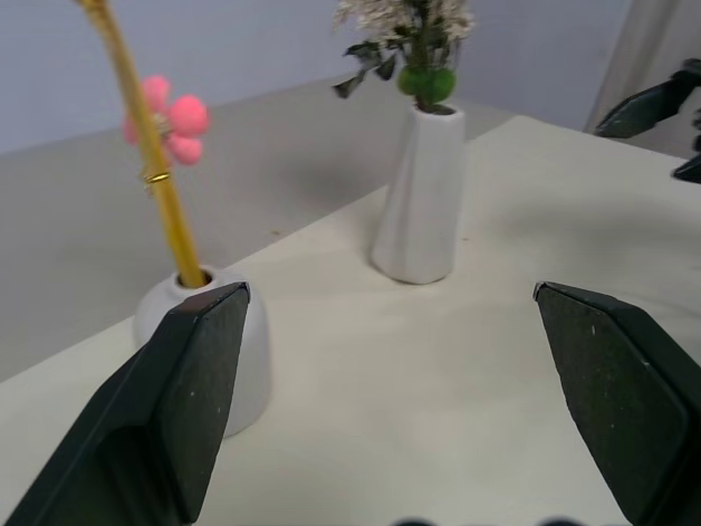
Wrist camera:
Q: How much distance lies between the tall vase at (422, 198) and pixel (437, 38), point to point? Use a full sentence. If it isn't there, say none.
A: Pixel (437, 38) lies at a distance from the tall vase at (422, 198) of about 4.3 inches.
